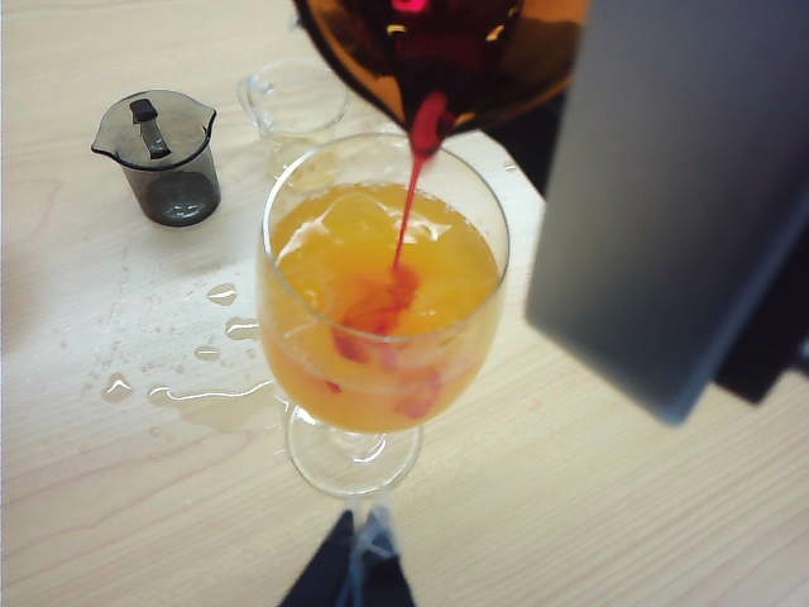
The arm brings its fingertips to the cup at [430, 38] by translating the gripper 12 mm to the right, 70 mm up and 63 mm forward.
The horizontal and vertical correction to target the grenadine at [430, 124] is 12 mm to the right and 55 mm up.
The goblet at [379, 291] appears at a camera distance of 166 mm.
